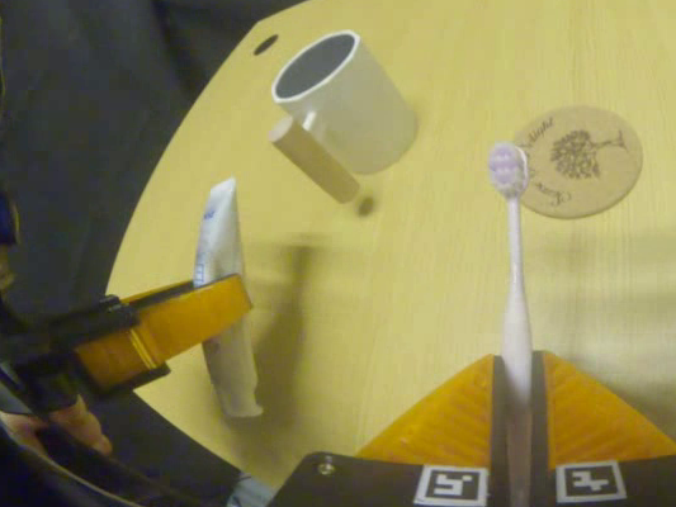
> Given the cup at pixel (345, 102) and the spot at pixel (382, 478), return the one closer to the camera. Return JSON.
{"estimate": "spot at pixel (382, 478)"}
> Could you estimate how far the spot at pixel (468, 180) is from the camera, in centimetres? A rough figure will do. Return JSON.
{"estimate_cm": 24}
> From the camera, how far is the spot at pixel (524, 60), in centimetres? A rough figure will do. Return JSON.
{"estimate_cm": 26}
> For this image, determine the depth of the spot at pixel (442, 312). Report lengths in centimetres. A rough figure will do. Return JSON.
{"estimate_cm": 22}
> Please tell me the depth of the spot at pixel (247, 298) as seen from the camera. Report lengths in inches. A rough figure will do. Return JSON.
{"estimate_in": 9}
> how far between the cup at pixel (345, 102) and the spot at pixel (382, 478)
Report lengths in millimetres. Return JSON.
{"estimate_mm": 227}
